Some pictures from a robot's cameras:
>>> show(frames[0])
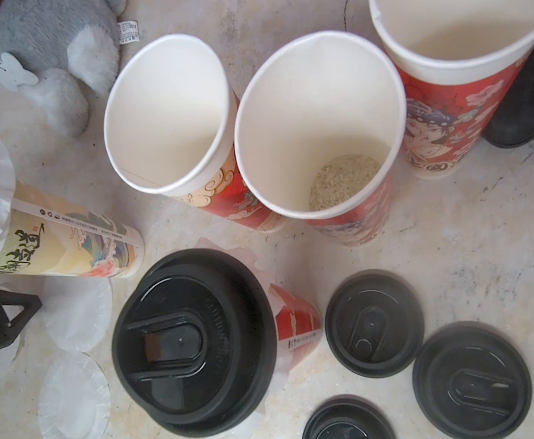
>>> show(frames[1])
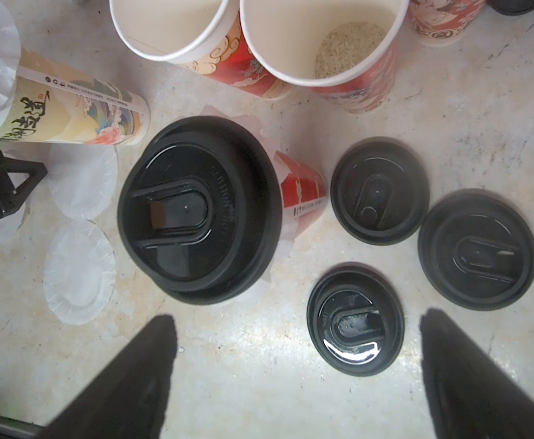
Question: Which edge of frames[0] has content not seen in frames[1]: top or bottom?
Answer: top

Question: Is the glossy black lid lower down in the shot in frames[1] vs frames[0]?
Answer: no

